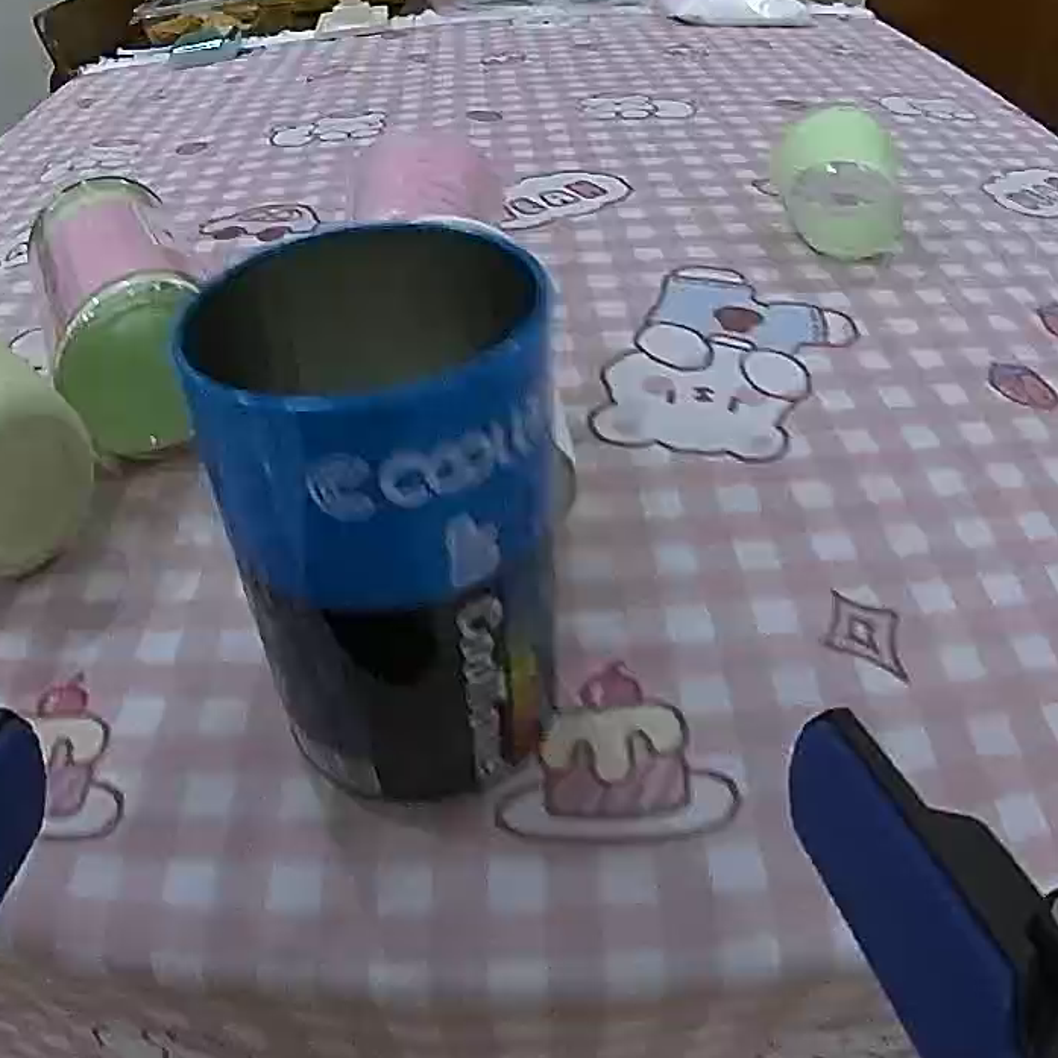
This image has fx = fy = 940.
The width of the blue cup seen at [380, 513] is 6 cm.
The longest side of the blue cup seen at [380, 513] is approximately 12 cm.
Seen from the camera, the worktop seen at [947, 530] lies at a depth of 25 cm.
In the real scene, the blue cup seen at [380, 513] and the worktop seen at [947, 530] are separated by 19 cm, point to point.
